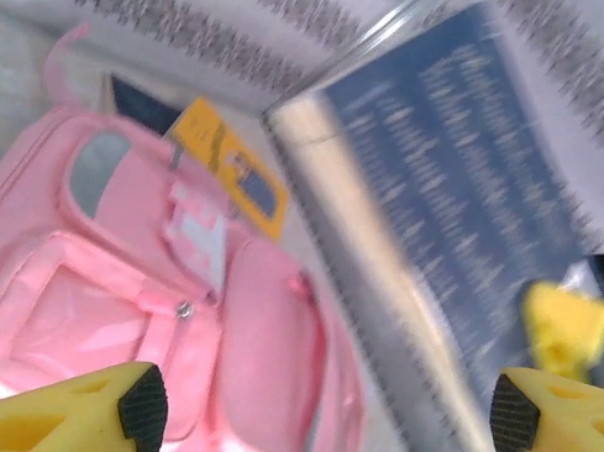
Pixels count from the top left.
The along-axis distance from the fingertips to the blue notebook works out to 116 mm.
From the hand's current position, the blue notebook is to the right.
